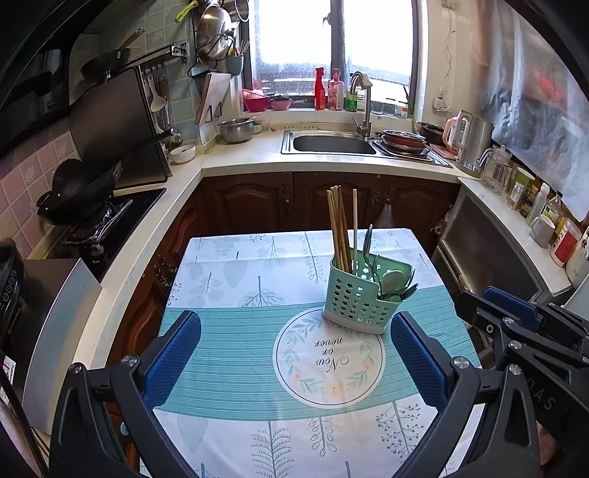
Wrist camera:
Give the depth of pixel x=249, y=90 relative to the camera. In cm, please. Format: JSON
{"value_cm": 110.5}
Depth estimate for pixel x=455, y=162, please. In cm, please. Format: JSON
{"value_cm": 92.7}
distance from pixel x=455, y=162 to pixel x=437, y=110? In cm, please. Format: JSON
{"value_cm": 44.1}
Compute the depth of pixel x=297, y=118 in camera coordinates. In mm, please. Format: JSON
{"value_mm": 1173}
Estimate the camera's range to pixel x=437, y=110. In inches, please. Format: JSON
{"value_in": 40.6}
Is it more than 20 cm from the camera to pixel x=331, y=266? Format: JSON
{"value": true}
